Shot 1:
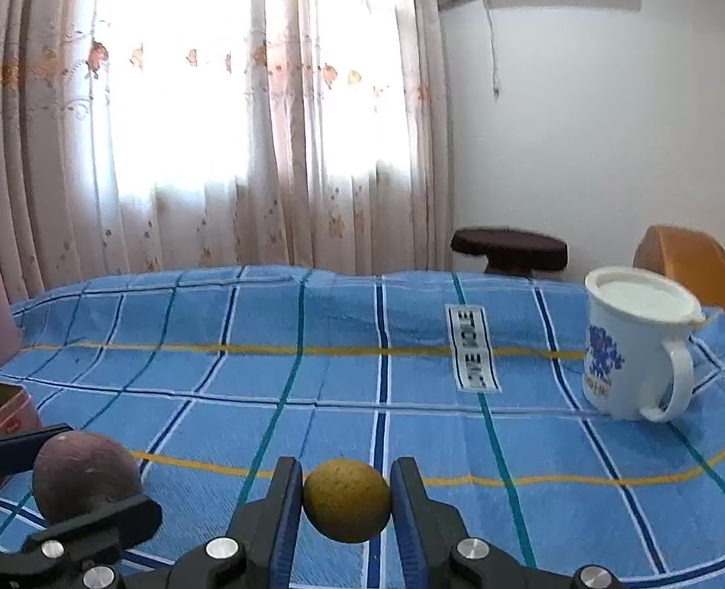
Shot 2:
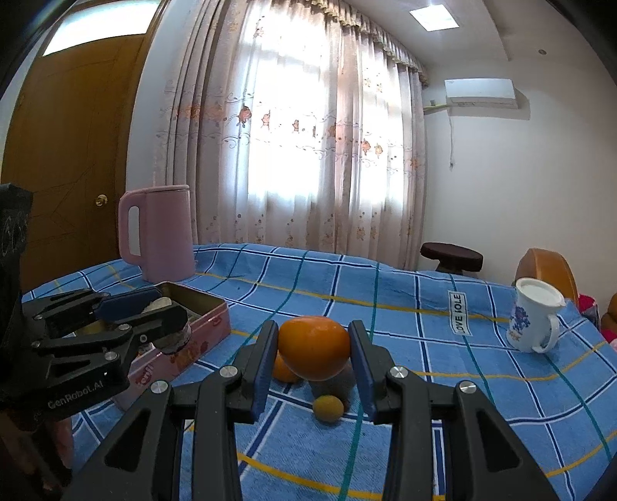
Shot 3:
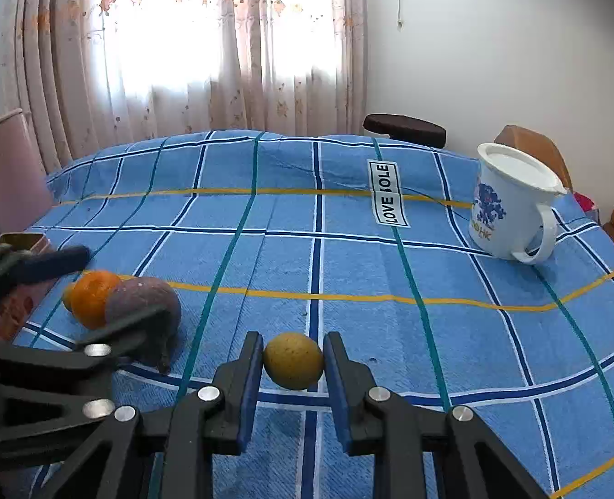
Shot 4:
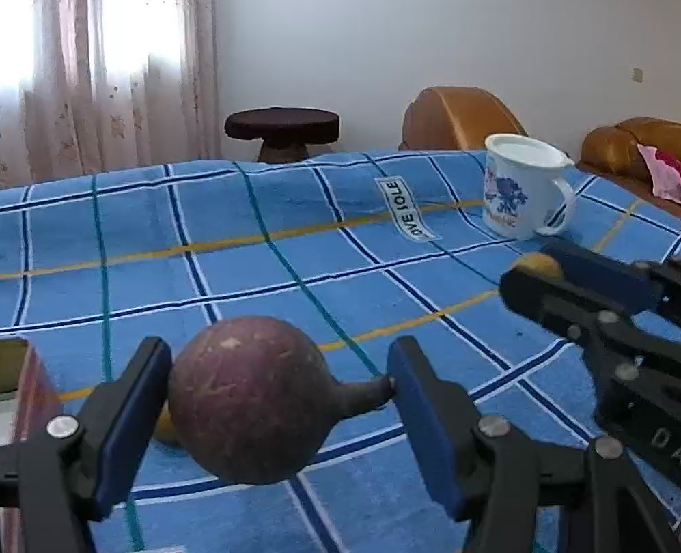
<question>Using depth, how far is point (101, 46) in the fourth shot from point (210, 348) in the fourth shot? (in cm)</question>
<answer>Around 167.2 cm.</answer>
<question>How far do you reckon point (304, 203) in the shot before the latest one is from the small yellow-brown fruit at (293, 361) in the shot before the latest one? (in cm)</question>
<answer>Around 22.1 cm.</answer>
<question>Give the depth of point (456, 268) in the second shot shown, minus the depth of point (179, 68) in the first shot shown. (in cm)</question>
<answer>63.8 cm.</answer>
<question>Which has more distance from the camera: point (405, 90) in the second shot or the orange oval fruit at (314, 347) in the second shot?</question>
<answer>Point (405, 90) in the second shot.</answer>
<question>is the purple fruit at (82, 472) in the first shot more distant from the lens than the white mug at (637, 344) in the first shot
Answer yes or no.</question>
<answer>No.</answer>
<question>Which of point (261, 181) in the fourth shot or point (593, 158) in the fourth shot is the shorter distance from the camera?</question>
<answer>Point (261, 181) in the fourth shot.</answer>
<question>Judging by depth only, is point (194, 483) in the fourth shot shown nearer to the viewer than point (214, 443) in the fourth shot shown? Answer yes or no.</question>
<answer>No.</answer>
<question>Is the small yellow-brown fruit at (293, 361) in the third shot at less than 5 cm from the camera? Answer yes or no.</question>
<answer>No.</answer>
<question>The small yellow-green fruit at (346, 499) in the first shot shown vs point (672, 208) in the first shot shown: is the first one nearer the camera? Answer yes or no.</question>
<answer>Yes.</answer>
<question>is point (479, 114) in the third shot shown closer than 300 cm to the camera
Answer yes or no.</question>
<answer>Yes.</answer>
